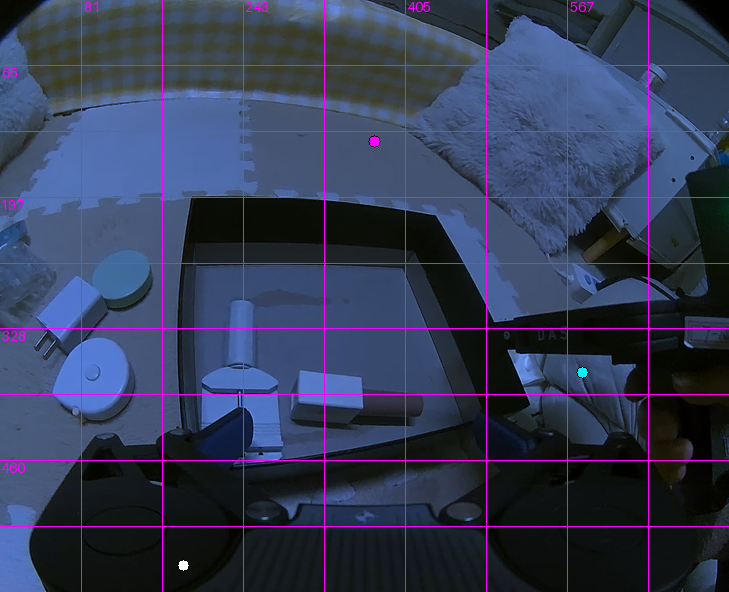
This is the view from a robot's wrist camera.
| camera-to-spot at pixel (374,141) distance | 49.0 centimeters |
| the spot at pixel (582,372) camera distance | 26.8 centimeters |
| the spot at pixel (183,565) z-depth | 4.0 centimeters |
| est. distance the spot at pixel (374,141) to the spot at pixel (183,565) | 57.0 centimeters |
